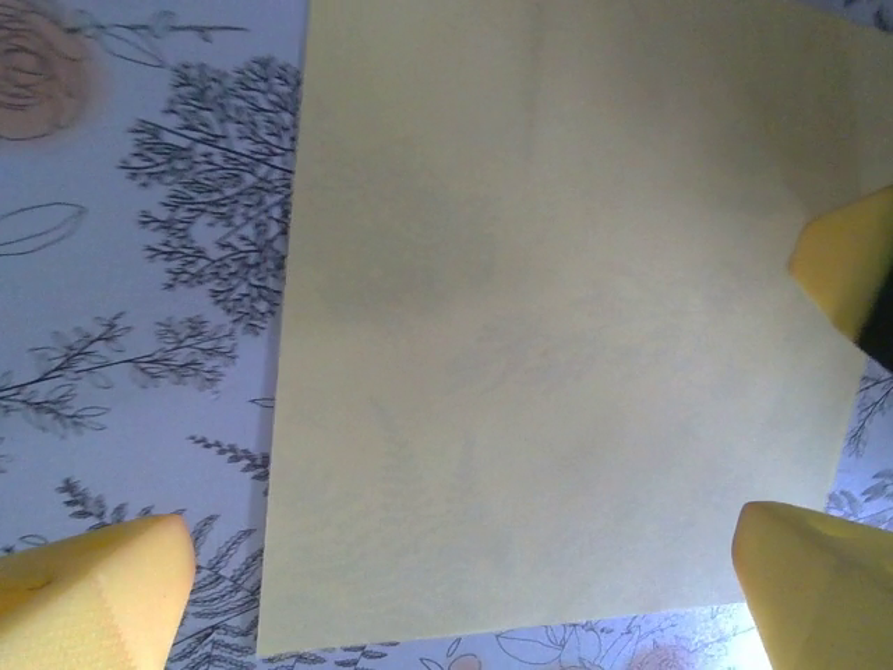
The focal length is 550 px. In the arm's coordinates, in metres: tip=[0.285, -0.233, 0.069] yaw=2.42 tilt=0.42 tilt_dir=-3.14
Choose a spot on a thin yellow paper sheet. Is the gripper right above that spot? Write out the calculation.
Thin yellow paper sheet: pixel (556, 352)
Where the gripper would land: (394, 433)
Gap right in the picture: about 0.047 m
Gap up in the picture: about 0.018 m
Picture right, in the arm's axes = (cos(yaw), sin(yaw)) = (cos(2.42), sin(2.42)) = (-0.751, 0.661)
Picture up, in the arm's axes = (-sin(yaw), cos(yaw)) = (-0.661, -0.751)
Move = gap right * picture right + gap up * picture up = 0.047 * (-0.751, 0.661) + 0.018 * (-0.661, -0.751) = (-0.047, 0.018) m
New position = tip + move = (0.285, -0.233) + (-0.047, 0.018) = (0.238, -0.215) m
Distance to move = sqrt((-0.047)^2 + 0.018^2) = 0.050 m
Lined up (within 0.02 m)? 0.050 >= 0.02, so no
